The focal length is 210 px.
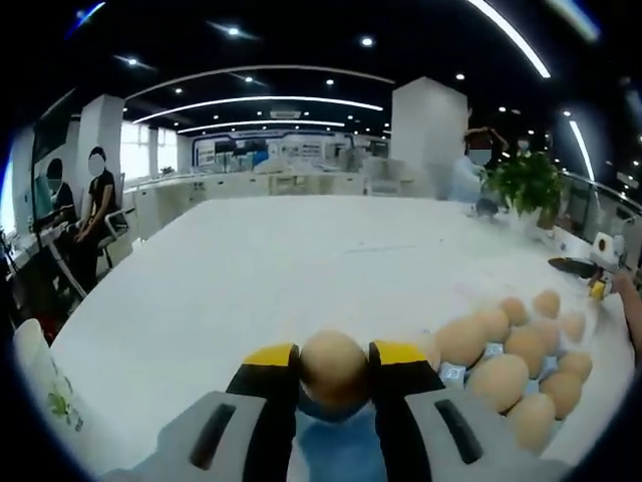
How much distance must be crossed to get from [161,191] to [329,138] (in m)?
4.319

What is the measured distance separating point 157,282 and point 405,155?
368.7 centimetres

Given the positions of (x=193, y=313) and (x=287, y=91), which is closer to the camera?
(x=193, y=313)

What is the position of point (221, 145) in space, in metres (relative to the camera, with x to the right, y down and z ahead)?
(-2.825, -2.613, 4.599)

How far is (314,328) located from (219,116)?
20.768ft

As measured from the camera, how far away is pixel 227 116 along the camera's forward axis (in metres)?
4.516

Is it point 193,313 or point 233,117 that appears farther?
point 233,117

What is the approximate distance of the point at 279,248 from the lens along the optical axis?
372mm

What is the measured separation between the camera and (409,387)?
0.198 ft

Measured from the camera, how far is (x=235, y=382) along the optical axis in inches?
2.57

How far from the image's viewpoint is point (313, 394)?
8.5cm

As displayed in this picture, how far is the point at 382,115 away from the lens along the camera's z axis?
450.7 cm

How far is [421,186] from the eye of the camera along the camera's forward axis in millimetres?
2822

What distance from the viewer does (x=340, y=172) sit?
2.816 metres

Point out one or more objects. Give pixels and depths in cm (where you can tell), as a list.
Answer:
- tan egg (333,370): 8.8 cm
- clear egg tray (453,375)
- white table (251,271): 29.0 cm
- potted plant (527,183)

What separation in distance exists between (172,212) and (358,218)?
2934 mm

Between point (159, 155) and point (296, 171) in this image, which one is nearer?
point (296, 171)

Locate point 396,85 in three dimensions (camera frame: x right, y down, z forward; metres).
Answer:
(1.318, -3.100, 3.132)
